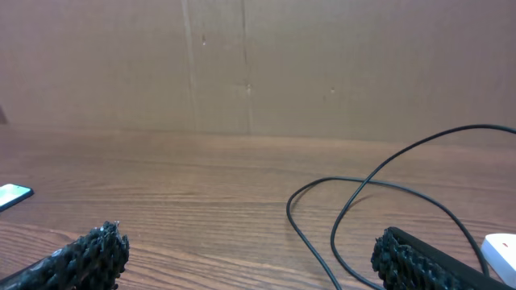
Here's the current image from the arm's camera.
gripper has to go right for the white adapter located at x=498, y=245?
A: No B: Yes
B
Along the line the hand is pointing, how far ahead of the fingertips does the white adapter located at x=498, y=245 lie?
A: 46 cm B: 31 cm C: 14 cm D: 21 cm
C
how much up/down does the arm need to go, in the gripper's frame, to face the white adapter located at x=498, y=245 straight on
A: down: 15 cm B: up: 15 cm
A
